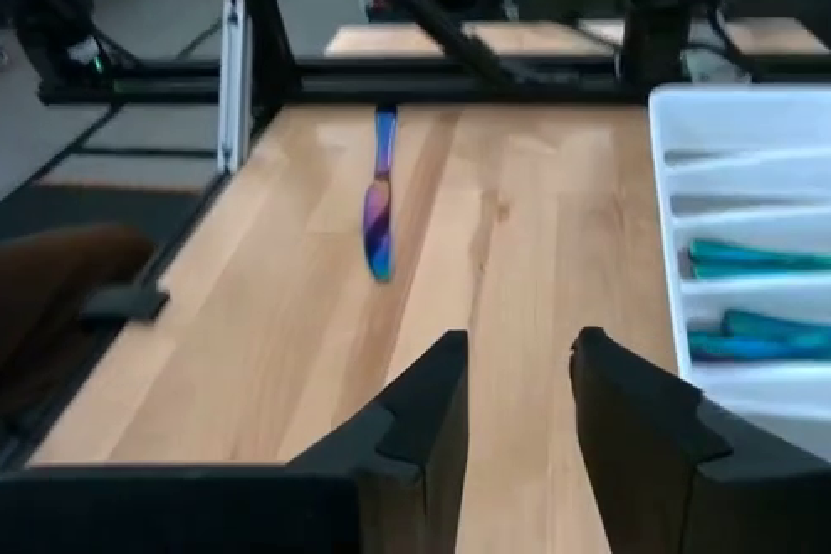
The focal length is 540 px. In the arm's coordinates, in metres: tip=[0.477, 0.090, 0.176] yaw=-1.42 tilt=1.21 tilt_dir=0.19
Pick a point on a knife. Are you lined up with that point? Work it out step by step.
Knife: pixel (380, 202)
Going straight down, the gripper lands: below the image
Gap right in the image: about -0.096 m
Gap up in the image: about 0.275 m
Image right, in the arm's axes = (cos(yaw), sin(yaw)) = (cos(-1.42), sin(-1.42)) = (0.150, -0.989)
Image up, in the arm's axes = (-sin(yaw), cos(yaw)) = (0.989, 0.150)
Move = gap right * image right + gap up * image up = -0.096 * (0.150, -0.989) + 0.275 * (0.989, 0.150) = (0.258, 0.136) m
New position = tip + move = (0.477, 0.090) + (0.258, 0.136) = (0.735, 0.226) m
Distance to move = sqrt(0.258^2 + 0.136^2) = 0.292 m
Lined up (within 0.02 m)? 0.292 >= 0.02, so no
